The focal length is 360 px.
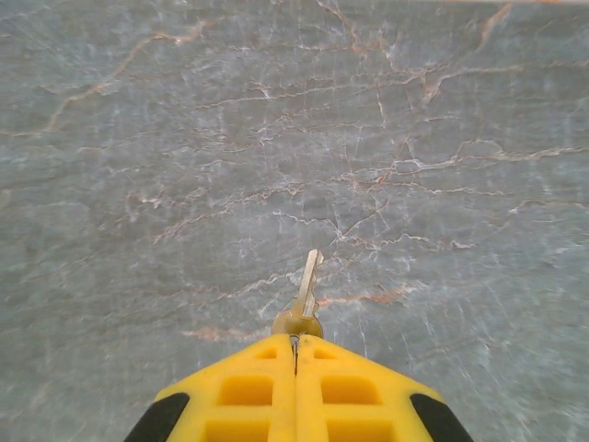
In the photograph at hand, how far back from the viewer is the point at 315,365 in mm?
74

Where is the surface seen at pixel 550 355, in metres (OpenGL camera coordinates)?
(0.162, -0.089, -0.229)

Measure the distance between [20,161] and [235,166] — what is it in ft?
0.79

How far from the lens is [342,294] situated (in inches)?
10.51

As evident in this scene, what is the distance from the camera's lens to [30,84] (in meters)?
0.39

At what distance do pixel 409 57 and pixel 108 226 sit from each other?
0.989 feet

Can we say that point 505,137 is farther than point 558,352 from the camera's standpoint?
Yes

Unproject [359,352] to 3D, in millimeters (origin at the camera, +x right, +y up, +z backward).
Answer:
(44, -96, -256)

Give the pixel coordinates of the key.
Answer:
(306,293)

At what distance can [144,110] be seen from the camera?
1.134 feet

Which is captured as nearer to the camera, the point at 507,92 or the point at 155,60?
the point at 507,92

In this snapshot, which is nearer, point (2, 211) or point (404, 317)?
point (404, 317)

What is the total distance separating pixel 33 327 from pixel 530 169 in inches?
17.01

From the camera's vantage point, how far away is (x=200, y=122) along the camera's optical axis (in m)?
0.33

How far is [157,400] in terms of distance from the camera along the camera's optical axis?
0.06 metres

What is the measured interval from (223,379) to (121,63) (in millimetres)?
389

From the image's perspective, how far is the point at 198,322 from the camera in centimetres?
28.8

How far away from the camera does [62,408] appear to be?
0.980ft
